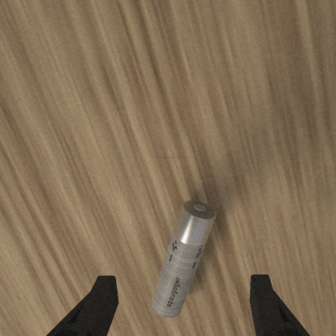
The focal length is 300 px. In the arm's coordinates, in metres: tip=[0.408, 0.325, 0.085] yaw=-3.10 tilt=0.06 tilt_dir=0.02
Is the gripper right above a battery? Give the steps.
Battery: at (183, 258)
Where the gripper would land: (189, 256)
Gap right in the picture ~ -0.003 m
Gap up in the picture ~ -0.001 m
Picture right, in the arm's axes = (cos(yaw), sin(yaw)) = (cos(-3.10), sin(-3.10)) = (-0.999, -0.042)
Picture up, in the arm's axes = (-sin(yaw), cos(yaw)) = (0.042, -0.999)
Move = gap right * picture right + gap up * picture up = -0.003 * (-0.999, -0.042) + (-0.001) * (0.042, -0.999) = (0.003, 0.001) m
Target = tip + move = (0.408, 0.325) + (0.003, 0.001) = (0.411, 0.326) m
Distance to move = sqrt(0.003**2 + 0.001**2) = 0.003 m
Lined up (within 0.02 m)? 0.003 < 0.02, so yes
